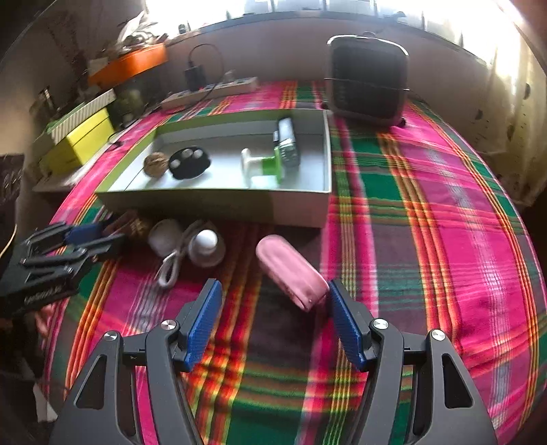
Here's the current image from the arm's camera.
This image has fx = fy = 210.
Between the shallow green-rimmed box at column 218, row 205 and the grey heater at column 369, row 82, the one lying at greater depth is the grey heater.
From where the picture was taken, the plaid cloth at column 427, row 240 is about 13 cm away.
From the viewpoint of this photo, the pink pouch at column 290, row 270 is 11 cm away.
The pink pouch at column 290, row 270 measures 2 cm across.
